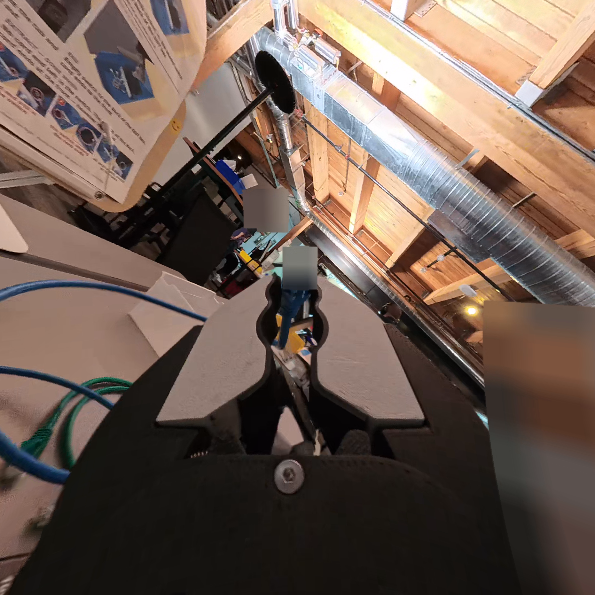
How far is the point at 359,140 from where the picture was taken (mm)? approximately 2764 mm
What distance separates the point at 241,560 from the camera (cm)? approximately 4.0 cm
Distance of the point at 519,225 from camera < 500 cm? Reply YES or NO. YES
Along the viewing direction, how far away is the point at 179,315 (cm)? approximately 44.8 cm
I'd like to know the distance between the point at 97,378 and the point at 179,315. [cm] approximately 16.1 cm
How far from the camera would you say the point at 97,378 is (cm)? approximately 30.4 cm
